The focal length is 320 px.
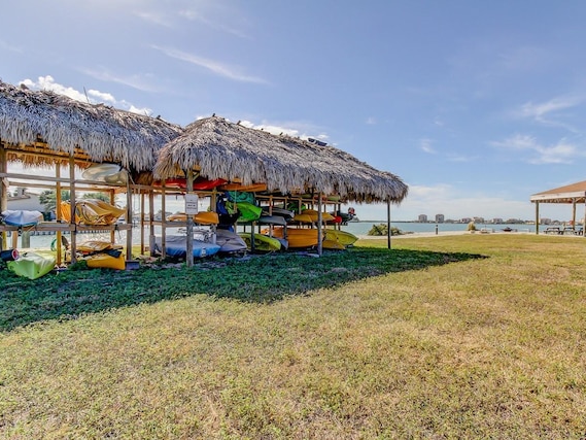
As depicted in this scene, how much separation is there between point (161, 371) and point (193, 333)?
0.70 meters

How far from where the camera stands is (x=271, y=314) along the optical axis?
347 cm

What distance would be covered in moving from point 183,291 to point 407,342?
309cm

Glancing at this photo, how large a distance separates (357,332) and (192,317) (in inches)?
67.7

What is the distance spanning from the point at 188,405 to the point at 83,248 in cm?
659

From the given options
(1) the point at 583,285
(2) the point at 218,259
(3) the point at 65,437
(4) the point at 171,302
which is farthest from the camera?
(2) the point at 218,259

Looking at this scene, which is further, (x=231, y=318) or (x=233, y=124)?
(x=233, y=124)

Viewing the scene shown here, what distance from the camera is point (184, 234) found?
844 cm

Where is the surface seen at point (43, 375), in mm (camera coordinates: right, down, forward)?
(-1667, 1043, 2208)

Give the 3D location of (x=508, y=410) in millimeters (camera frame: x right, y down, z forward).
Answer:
(1248, 1104, 1795)

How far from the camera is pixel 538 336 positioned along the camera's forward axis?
114 inches

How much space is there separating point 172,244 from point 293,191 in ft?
12.0

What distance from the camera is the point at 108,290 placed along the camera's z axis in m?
4.54

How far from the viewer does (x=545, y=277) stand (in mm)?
5626

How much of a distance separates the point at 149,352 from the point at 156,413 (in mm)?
836

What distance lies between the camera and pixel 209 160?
6.48 m

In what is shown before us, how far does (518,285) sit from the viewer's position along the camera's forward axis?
16.3 ft

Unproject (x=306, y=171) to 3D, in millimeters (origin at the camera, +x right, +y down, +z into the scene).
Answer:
(346, -1216, 8000)

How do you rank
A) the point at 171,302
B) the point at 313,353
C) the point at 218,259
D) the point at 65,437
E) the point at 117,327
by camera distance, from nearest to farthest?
the point at 65,437 < the point at 313,353 < the point at 117,327 < the point at 171,302 < the point at 218,259

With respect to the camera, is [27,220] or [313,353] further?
[27,220]

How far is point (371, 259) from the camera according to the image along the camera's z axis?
7913mm

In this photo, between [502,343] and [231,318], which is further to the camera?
[231,318]

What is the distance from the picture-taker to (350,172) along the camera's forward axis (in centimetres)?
921
